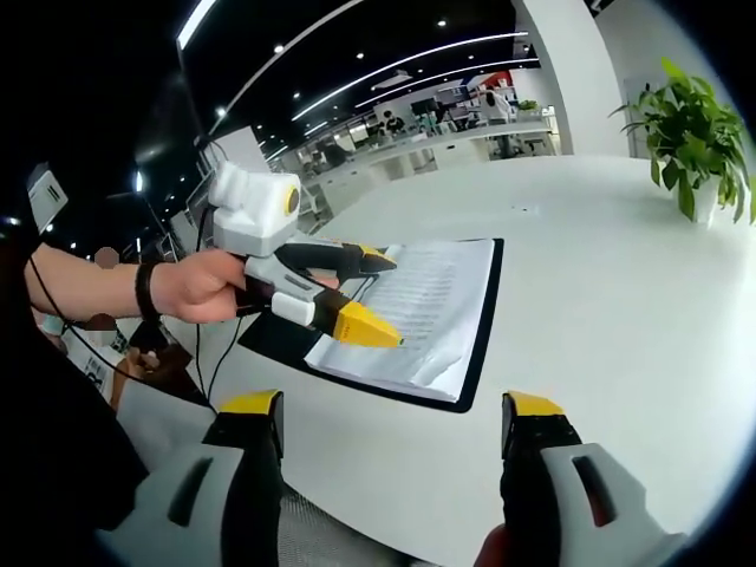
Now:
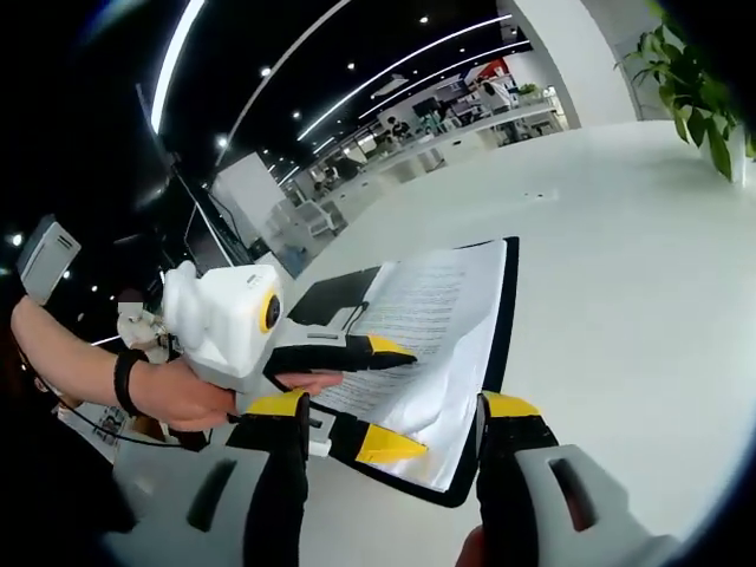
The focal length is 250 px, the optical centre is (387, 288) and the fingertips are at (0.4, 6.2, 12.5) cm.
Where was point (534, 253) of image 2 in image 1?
[517, 257]
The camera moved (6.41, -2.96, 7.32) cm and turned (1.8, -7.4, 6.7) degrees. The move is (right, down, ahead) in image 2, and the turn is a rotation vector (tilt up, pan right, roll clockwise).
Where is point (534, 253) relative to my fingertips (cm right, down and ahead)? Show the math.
Match in image 1: (517, 257)
Lens distortion: too large to triangulate
Depth ≈ 26.4 cm
Right of the camera ≈ 17.9 cm
Down from the camera ≈ -4.3 cm
Offset = (right, down, depth) - fingertips = (17.9, -4.3, 26.4) - (0.4, 6.2, 12.5) = (17.5, -10.5, 13.9) cm
Would the fingertips close on that exact spot? no
